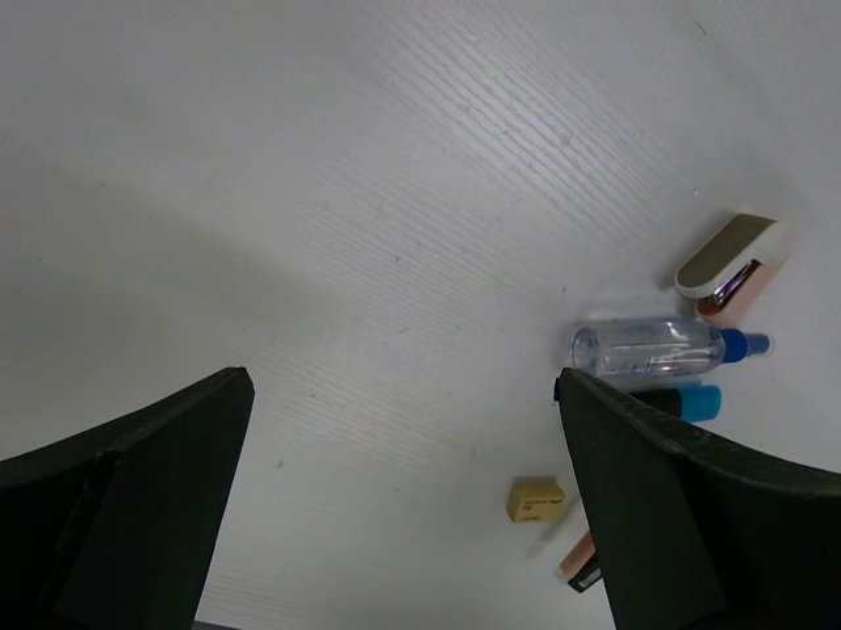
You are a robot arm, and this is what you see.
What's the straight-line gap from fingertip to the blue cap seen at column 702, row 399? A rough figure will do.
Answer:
Straight-line range from the fingertips to the blue cap seen at column 702, row 399: 10 in.
